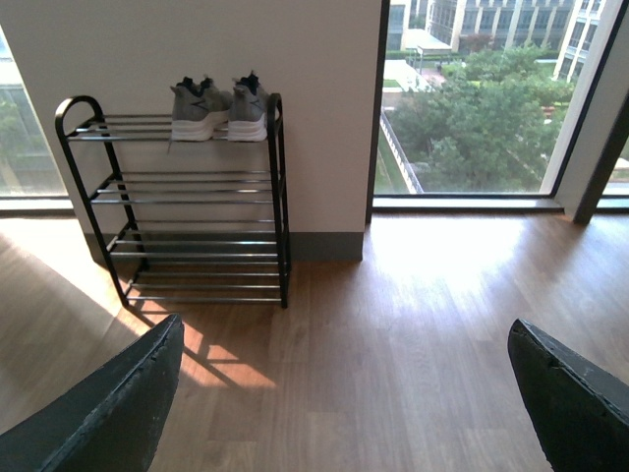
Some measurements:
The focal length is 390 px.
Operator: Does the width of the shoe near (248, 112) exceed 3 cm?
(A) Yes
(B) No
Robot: A
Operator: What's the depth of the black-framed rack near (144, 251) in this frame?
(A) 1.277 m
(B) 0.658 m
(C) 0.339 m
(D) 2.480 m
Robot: A
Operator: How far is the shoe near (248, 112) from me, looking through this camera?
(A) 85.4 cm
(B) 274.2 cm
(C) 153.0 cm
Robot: A
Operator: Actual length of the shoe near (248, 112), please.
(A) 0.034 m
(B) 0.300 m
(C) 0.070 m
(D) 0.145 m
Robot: D
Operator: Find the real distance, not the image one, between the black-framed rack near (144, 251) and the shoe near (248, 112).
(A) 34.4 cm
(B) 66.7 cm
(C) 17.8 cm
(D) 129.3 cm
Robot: B
